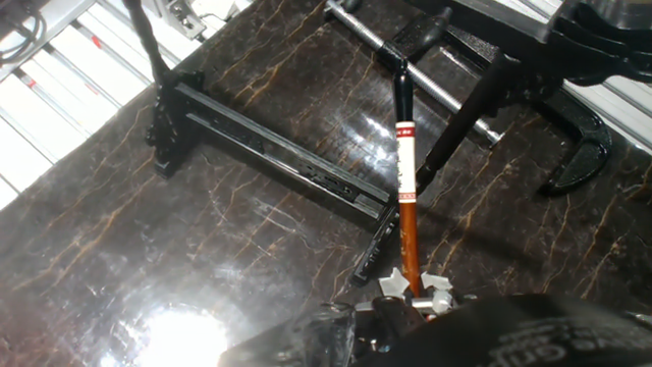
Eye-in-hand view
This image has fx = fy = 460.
how far point 50,333 from point 348,277
a: 29.5 centimetres
b: 54.8 centimetres
c: 15.9 centimetres
a
What's the distance between point 529,92 and point 564,108?
a: 107.8 centimetres
b: 25.7 centimetres
c: 66.9 centimetres
d: 41.5 centimetres
d
Estimate how far from the lens point 371,167 is.
a: 54.2 centimetres
b: 100.0 centimetres
c: 184.4 centimetres
a
Tell me the distance between point 371,167 and point 444,227.
a: 10.8 centimetres
b: 5.8 centimetres
a
